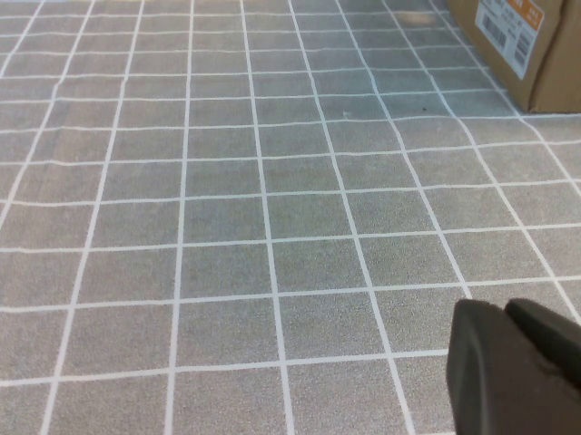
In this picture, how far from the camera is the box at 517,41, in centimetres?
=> approximately 42.2 centimetres
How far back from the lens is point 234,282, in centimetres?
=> approximately 28.3 centimetres
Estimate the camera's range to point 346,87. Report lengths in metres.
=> approximately 0.435 metres
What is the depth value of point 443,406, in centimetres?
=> approximately 23.5 centimetres
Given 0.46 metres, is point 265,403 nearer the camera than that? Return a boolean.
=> true
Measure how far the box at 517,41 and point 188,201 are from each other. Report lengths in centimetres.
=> approximately 28.2 centimetres
